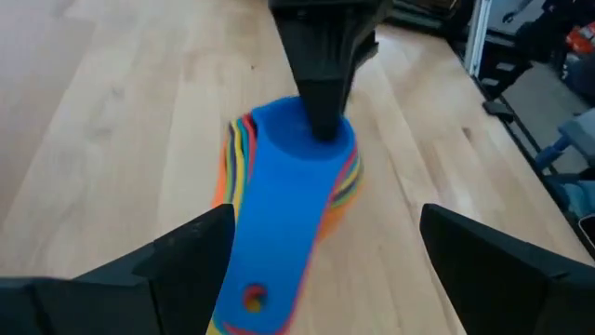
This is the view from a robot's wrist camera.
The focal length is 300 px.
Q1. What side-to-side motion aligns the claw with the blue handle at pixel 278,243 (millimeters)?
A1. 18 millimeters to the left

